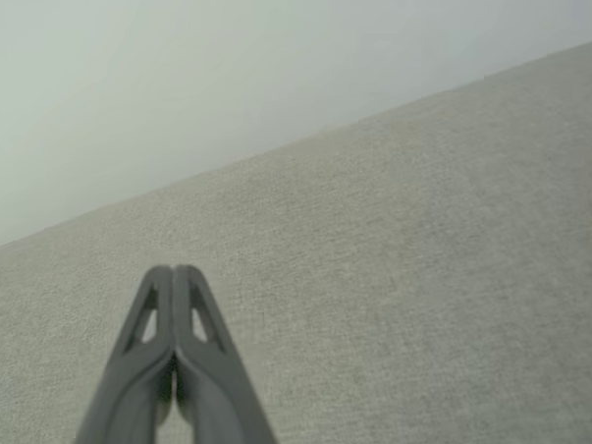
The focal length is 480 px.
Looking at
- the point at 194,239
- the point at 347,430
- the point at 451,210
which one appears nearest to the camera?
the point at 347,430

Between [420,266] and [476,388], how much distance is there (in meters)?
0.080

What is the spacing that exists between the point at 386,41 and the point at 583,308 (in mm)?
464

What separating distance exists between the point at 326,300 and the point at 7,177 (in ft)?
2.045

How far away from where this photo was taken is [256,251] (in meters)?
0.342

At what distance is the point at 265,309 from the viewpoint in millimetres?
293

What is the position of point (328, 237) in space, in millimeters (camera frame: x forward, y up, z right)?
(334, -10, 20)

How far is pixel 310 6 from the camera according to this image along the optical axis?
60.3 cm

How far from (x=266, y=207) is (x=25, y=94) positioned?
451mm

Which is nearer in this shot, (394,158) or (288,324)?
(288,324)

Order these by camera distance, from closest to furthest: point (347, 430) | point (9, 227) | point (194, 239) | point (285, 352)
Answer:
point (347, 430) < point (285, 352) < point (194, 239) < point (9, 227)

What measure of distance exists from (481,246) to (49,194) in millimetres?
641

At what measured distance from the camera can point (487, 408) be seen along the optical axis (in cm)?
22.1

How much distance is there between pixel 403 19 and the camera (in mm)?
624

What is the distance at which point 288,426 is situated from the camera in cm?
23.0

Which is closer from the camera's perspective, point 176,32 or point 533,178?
point 533,178

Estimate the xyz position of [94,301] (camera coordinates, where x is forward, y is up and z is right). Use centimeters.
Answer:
(34.9, -6.1, -15.4)

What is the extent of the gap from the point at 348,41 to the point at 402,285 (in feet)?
1.408

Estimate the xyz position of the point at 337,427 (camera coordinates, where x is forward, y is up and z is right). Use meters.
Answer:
(0.226, -0.094, 0.019)

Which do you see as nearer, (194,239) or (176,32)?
(194,239)

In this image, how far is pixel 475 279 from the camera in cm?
27.5

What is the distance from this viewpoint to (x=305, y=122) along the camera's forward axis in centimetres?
68.2

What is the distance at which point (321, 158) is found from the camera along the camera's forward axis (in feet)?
1.438
